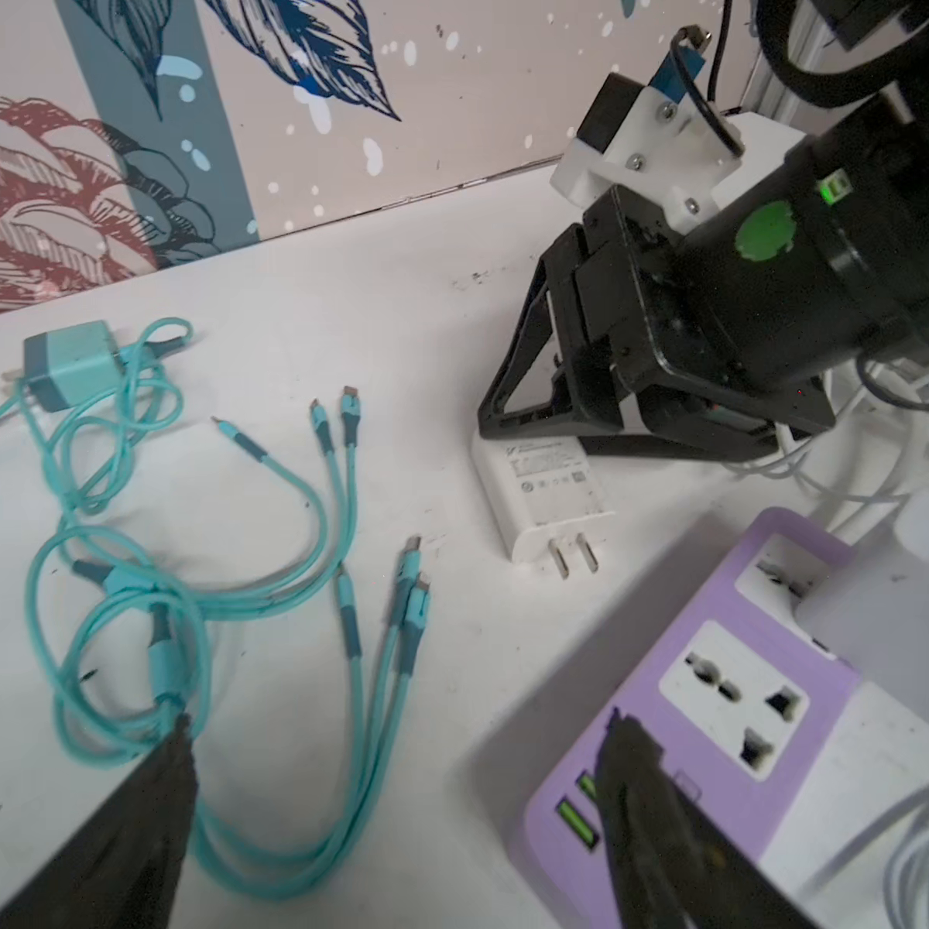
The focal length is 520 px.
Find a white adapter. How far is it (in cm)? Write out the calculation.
Position in the image: (544, 495)
Edges: (495, 517), (595, 480)
Span in pixels = √((595 − 495)² + (517 − 480)²) = 107 px
True span ≈ 4.5 cm
Distance = focal length × true span / span in pixels = 520 × 4.5 / 107 = 21.9 cm
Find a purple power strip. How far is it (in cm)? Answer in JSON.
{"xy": [745, 798], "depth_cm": 14.7}
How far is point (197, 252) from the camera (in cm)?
44.0
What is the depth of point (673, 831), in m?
0.07
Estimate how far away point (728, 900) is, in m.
0.06
